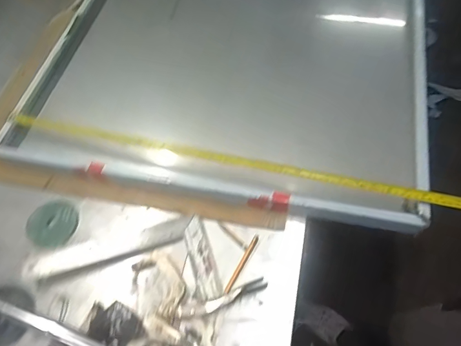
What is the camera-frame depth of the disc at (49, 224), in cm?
66.4
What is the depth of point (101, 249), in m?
0.597
